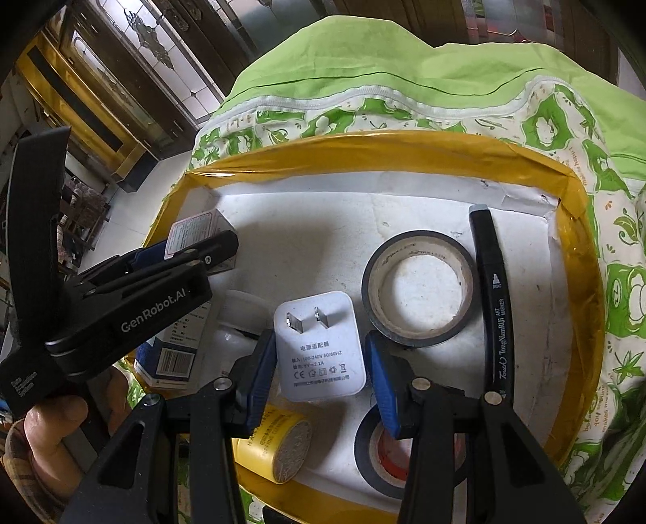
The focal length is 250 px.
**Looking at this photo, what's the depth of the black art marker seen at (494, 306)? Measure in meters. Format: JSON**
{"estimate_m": 0.095}

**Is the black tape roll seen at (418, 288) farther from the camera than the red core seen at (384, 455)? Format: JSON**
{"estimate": true}

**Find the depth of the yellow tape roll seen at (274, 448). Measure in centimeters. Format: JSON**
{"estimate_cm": 8.6}

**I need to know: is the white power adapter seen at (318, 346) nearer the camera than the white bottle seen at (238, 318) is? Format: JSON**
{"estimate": true}

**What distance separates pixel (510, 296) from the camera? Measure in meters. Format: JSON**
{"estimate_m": 0.102}

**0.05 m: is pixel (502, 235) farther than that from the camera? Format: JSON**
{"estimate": true}

